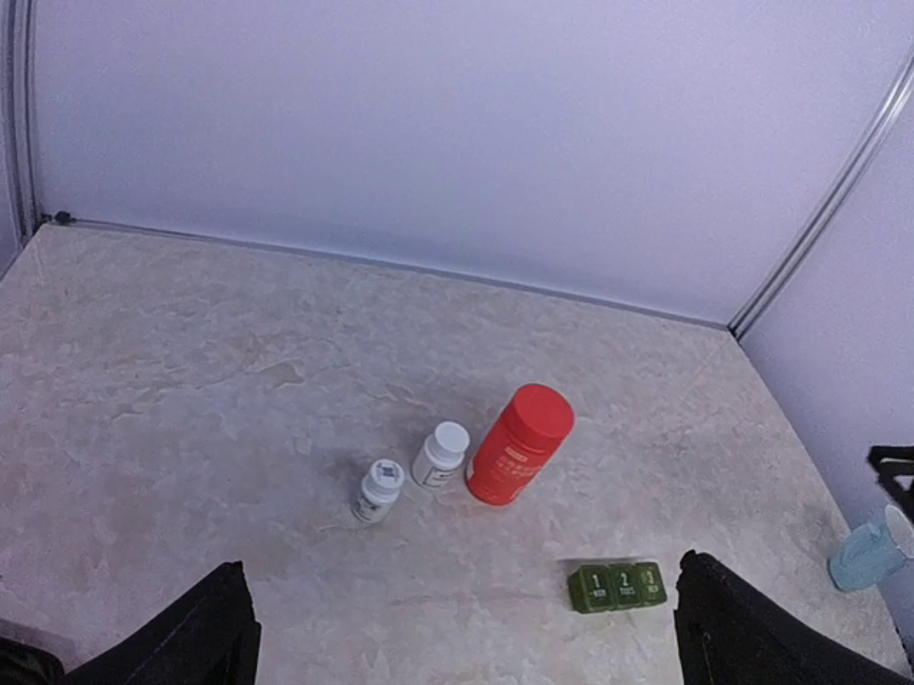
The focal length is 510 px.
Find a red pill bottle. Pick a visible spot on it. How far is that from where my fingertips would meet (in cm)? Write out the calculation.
Where the fingertips would meet: pixel (464, 592), depth ~ 9.4 cm
Red pill bottle: pixel (534, 421), depth ~ 36.4 cm
Forward = object depth - fingertip depth = 36.4 - 9.4 = 27.0 cm
Right of the fingertips ~ 5.4 cm
Down from the fingertips ~ 0.7 cm
Distance = sqrt(forward**2 + right**2 + down**2) = sqrt(27.0**2 + 5.4**2 + 0.7**2) = 27.5 cm
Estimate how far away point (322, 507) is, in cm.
36.6
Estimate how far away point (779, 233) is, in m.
0.757
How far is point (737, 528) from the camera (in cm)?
49.9
